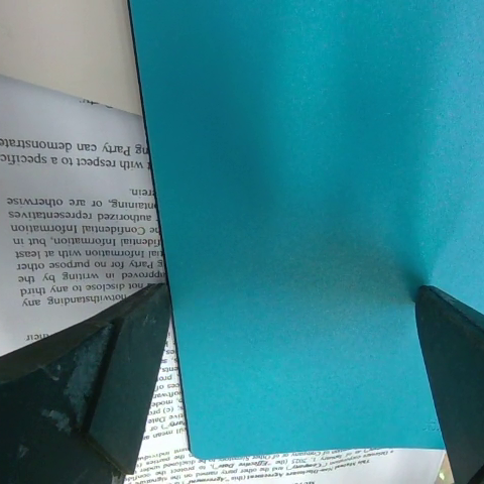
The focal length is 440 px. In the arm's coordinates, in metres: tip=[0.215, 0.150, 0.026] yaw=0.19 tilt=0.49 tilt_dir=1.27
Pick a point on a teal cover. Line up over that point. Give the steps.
Teal cover: at (310, 202)
Where the gripper would land: (290, 298)
Error right in the picture ≈ 0.006 m
Error up in the picture ≈ 0.036 m
Picture right, in the arm's axes = (cos(yaw), sin(yaw)) = (cos(0.19), sin(0.19)) = (0.982, 0.189)
Picture up, in the arm's axes = (-sin(yaw), cos(yaw)) = (-0.189, 0.982)
Move = error right × picture right + error up × picture up = 0.006 × (0.982, 0.189) + 0.036 × (-0.189, 0.982) = (-0.001, 0.036) m
Goal = tip + move = (0.215, 0.150) + (-0.001, 0.036) = (0.214, 0.186) m
Distance to move = √((-0.001)² + 0.036²) = 0.036 m
Lined up already (within 0.02 m)? 0.036 ≥ 0.02, so no
